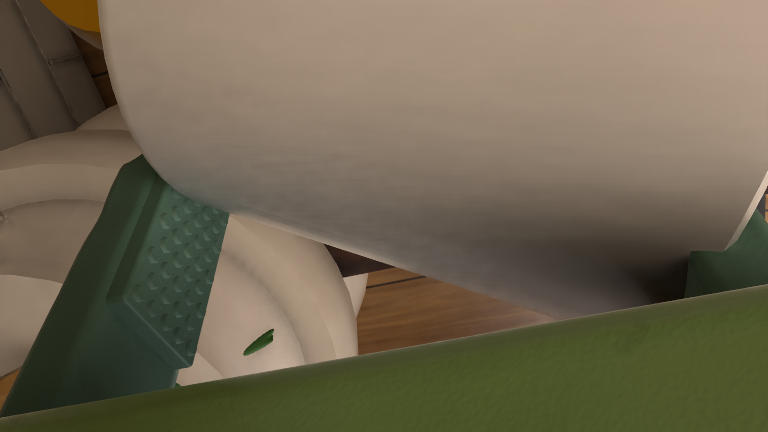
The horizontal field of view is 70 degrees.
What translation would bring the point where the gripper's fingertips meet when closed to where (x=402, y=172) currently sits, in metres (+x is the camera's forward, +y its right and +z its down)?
(-0.068, 0.006, 0.034)

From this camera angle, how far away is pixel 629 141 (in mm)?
60

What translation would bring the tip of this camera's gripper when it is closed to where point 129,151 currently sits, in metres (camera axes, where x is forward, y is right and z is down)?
(0.467, -0.278, -0.032)

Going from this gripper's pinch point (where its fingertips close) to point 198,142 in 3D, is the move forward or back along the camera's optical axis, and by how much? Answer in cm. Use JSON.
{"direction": "back", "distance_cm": 5.6}

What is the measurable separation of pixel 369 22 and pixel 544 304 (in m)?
0.050

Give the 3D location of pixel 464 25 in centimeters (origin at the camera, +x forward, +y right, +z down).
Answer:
(6.2, 0.9, -2.2)

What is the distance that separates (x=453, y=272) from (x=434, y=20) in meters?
0.040

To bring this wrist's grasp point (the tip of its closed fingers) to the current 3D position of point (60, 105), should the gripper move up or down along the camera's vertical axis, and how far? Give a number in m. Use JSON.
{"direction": "up", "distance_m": 0.222}

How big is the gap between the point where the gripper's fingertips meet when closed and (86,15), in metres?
0.430

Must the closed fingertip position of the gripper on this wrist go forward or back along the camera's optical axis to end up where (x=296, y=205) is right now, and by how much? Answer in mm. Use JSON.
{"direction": "back", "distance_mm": 53}

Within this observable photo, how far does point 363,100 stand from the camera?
0.069 m

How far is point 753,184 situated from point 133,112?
84 millimetres

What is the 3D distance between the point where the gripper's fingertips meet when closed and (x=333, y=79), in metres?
0.075

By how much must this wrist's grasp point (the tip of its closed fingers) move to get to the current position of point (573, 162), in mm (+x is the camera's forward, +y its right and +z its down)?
(-77, 26, 33)

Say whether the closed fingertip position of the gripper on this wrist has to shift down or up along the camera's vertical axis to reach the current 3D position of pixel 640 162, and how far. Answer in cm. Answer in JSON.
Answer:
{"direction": "down", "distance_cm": 3.4}

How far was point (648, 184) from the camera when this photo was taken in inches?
2.42

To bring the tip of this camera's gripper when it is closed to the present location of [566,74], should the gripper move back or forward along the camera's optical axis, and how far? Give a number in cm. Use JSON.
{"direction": "back", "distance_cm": 8.1}

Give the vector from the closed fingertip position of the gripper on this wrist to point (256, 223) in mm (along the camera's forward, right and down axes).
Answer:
(485, -142, 48)

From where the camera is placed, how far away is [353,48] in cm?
6.7

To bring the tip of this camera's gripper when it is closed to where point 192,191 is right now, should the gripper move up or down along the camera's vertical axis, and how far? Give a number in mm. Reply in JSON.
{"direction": "down", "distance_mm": 35}
